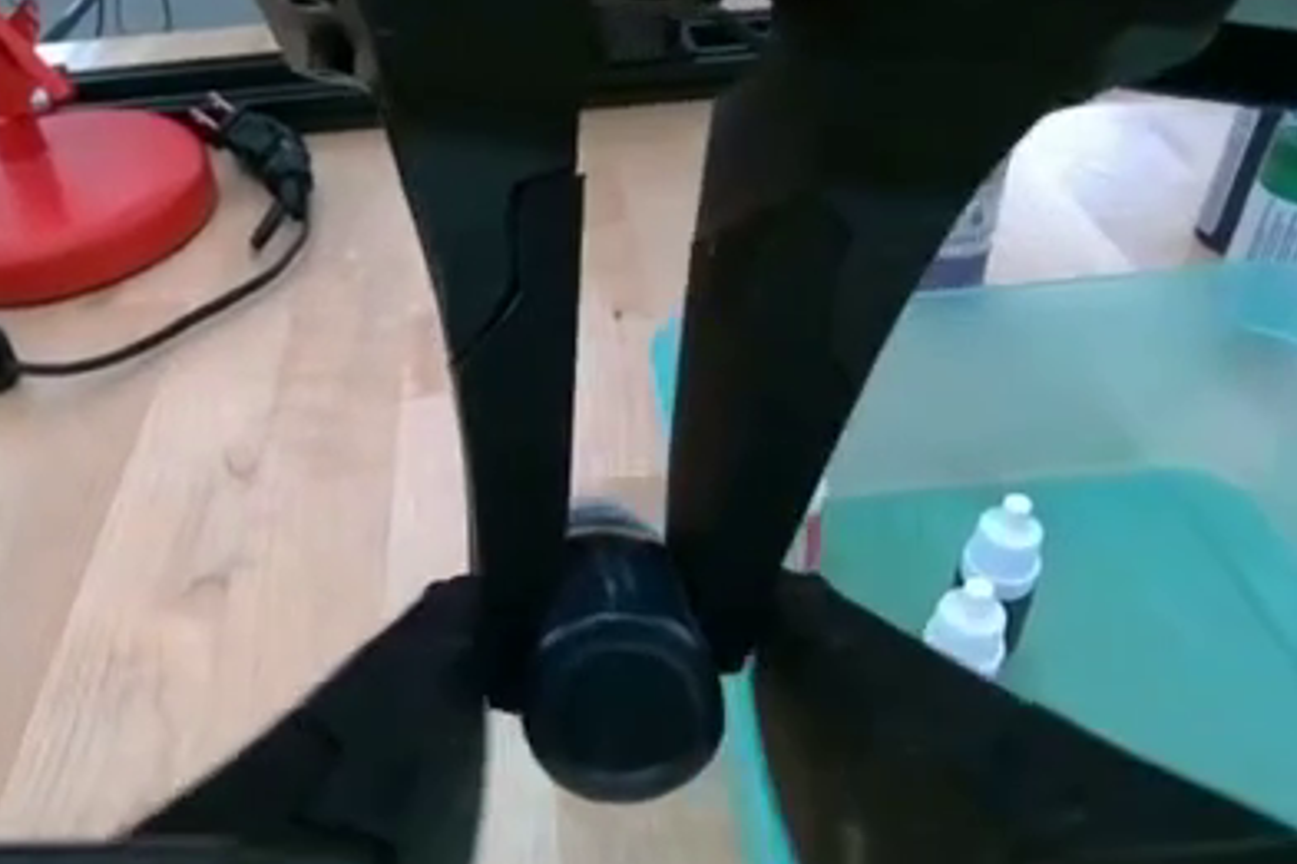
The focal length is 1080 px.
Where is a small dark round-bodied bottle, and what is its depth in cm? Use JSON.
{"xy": [610, 604], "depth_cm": 9.9}
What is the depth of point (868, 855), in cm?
7.8
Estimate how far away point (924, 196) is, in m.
0.096
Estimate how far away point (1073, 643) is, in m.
0.275
